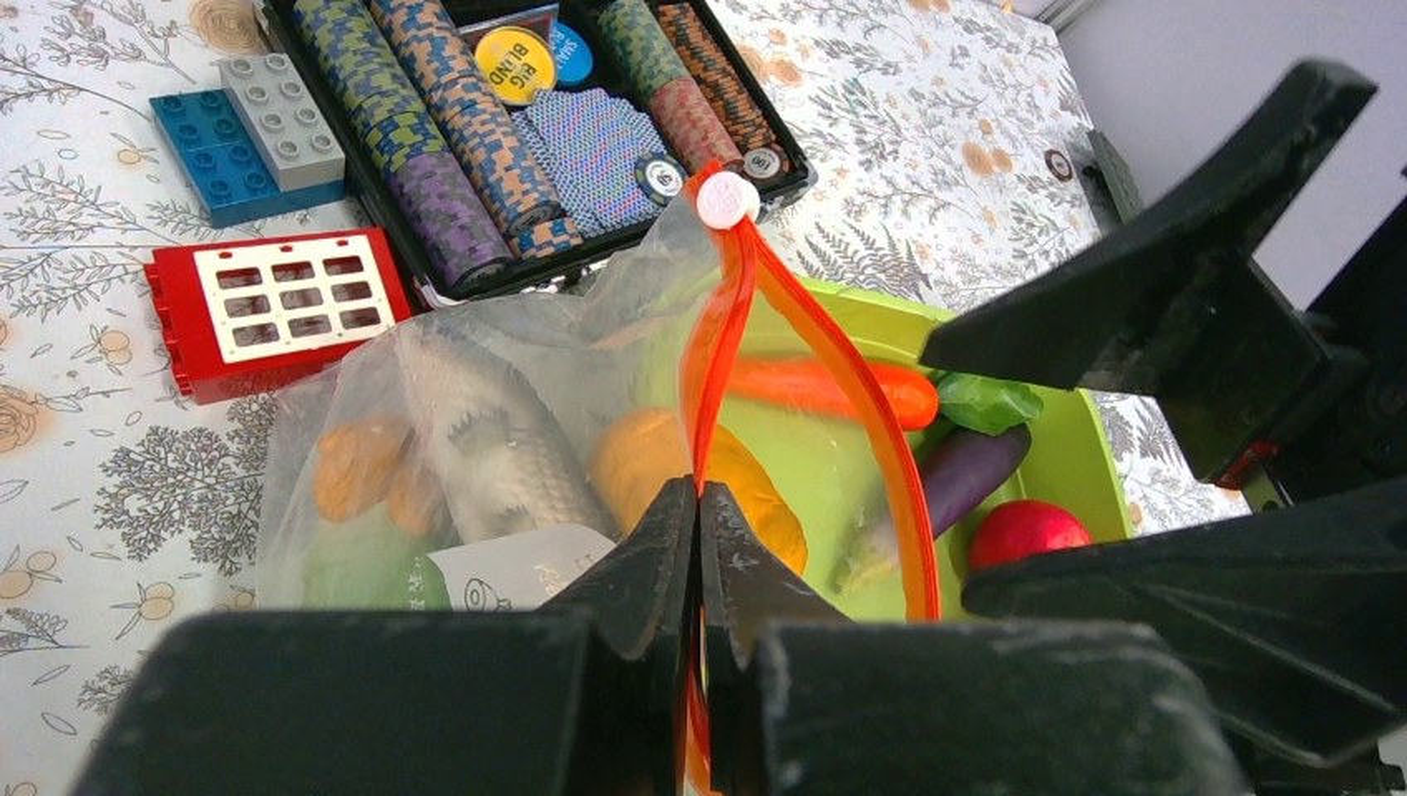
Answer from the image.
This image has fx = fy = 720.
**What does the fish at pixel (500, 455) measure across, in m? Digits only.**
0.044

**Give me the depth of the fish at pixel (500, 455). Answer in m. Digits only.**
0.235

